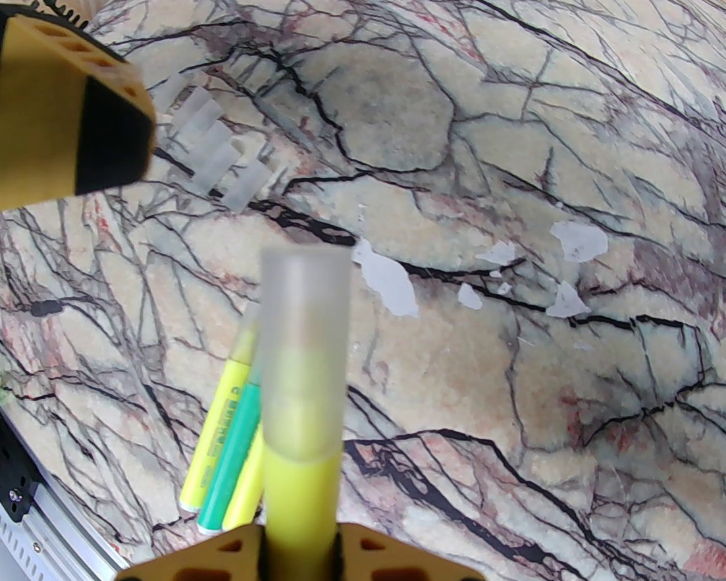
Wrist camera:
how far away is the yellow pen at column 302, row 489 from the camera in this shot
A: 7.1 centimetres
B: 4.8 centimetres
A
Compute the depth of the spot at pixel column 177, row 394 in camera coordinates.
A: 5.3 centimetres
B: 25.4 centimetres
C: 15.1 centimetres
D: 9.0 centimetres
B
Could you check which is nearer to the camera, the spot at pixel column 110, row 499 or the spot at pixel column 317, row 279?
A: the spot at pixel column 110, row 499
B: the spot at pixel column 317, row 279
B
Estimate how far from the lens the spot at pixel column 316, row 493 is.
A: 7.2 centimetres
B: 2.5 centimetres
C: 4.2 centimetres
A
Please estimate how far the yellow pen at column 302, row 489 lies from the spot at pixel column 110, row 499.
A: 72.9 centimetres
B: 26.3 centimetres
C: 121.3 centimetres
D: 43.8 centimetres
B
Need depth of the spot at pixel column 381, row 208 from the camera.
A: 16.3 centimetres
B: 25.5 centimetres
B
